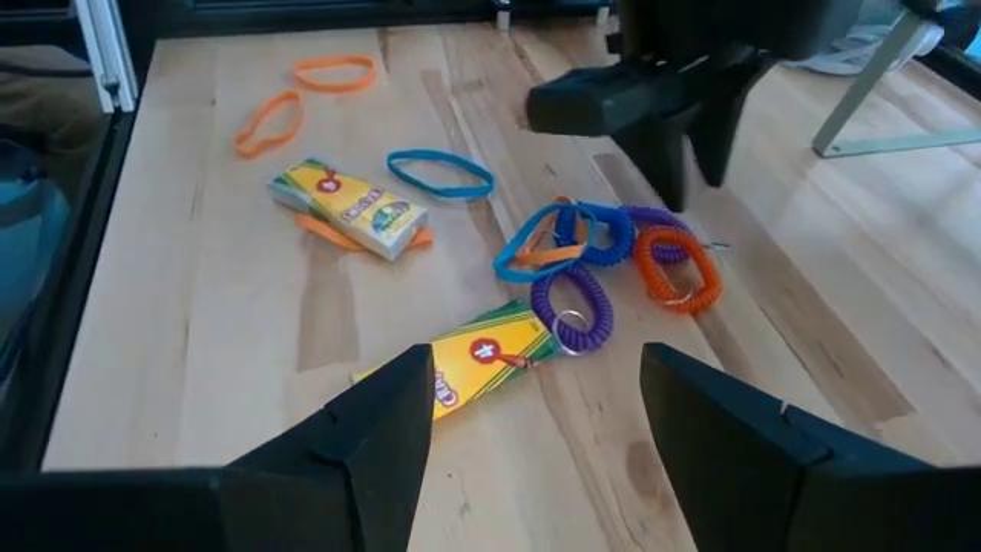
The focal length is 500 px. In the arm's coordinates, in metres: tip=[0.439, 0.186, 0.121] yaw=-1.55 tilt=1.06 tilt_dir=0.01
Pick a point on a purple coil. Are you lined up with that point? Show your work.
Purple coil: pixel (580, 339)
Spot straight below the gripper: (524, 518)
Offset right in the image ≈ 0.031 m
Offset up in the image ≈ 0.085 m
Image right, in the arm's axes = (cos(yaw), sin(yaw)) = (cos(-1.55), sin(-1.55)) = (0.021, -1.000)
Image up, in the arm's axes = (-sin(yaw), cos(yaw)) = (1.000, 0.021)
Move = offset right × image right + offset up × image up = 0.031 × (0.021, -1.000) + 0.085 × (1.000, 0.021) = (0.086, -0.029) m
New position = tip + move = (0.439, 0.186) + (0.086, -0.029) = (0.525, 0.157) m
Length of the move = √(0.086² + (-0.029)²) = 0.091 m
Lined up (within 0.02 m)? 0.091 ≥ 0.02, so no
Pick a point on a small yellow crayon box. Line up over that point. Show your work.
Small yellow crayon box: pixel (318, 190)
Spot straight below the gripper: (524, 518)
Offset right in the image ≈ -0.121 m
Offset up in the image ≈ 0.178 m
Image right, in the arm's axes = (cos(yaw), sin(yaw)) = (cos(-1.55), sin(-1.55)) = (0.021, -1.000)
Image up, in the arm's axes = (-sin(yaw), cos(yaw)) = (1.000, 0.021)
Move = offset right × image right + offset up × image up = -0.121 × (0.021, -1.000) + 0.178 × (1.000, 0.021) = (0.175, 0.125) m
New position = tip + move = (0.439, 0.186) + (0.175, 0.125) = (0.614, 0.311) m
Length of the move = √(0.175² + 0.125²) = 0.215 m
Already lined up (within 0.02 m)? 0.215 ≥ 0.02, so no
